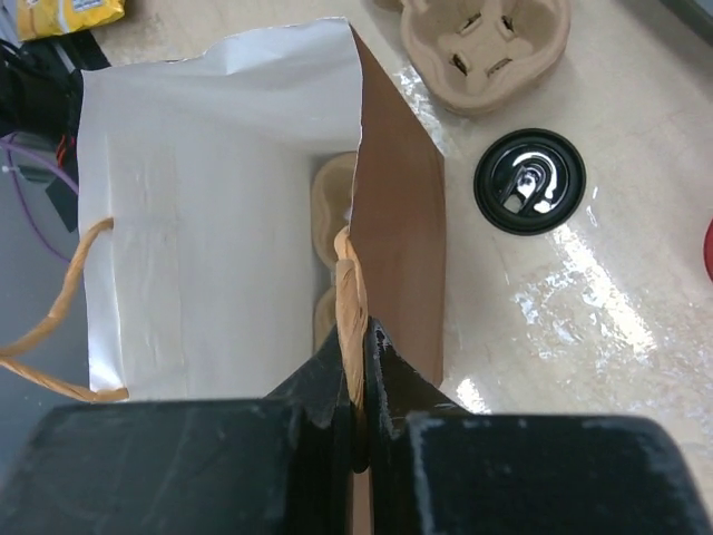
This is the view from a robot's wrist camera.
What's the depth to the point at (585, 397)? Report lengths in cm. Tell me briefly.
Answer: 37.4cm from the camera.
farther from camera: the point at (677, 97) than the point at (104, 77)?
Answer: yes
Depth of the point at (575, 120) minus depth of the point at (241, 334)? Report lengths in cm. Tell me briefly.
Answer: Just about 10.0cm.
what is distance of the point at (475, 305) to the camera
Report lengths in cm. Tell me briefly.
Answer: I'd estimate 39.7cm.
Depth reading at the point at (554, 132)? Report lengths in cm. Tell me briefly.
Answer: It's about 36.3cm away.
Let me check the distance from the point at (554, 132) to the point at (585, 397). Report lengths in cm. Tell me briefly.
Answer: Estimated: 22.7cm.
